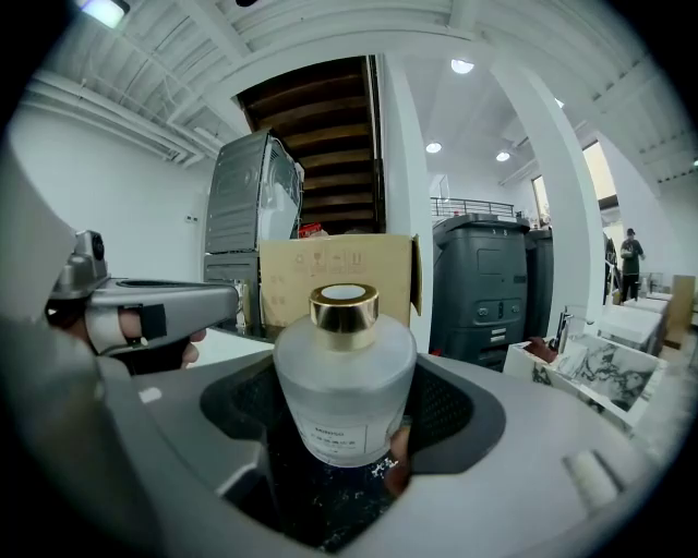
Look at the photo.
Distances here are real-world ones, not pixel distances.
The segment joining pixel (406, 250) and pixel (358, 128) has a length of 162 centimeters.
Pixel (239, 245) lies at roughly 85 centimeters from the camera.
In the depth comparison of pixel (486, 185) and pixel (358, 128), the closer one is pixel (358, 128).
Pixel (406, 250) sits 48 centimeters from the camera.
